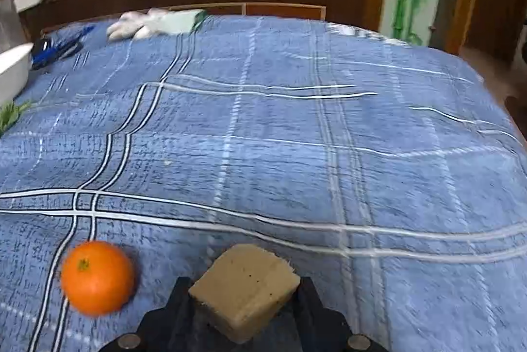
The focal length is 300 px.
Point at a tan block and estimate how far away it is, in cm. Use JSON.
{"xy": [246, 296], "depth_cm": 10.2}
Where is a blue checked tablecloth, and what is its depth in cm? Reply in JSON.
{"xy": [294, 143], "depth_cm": 19.8}
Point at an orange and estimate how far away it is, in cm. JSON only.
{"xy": [98, 278], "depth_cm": 11.2}
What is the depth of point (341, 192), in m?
0.170
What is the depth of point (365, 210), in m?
0.160
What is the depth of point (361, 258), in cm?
14.1
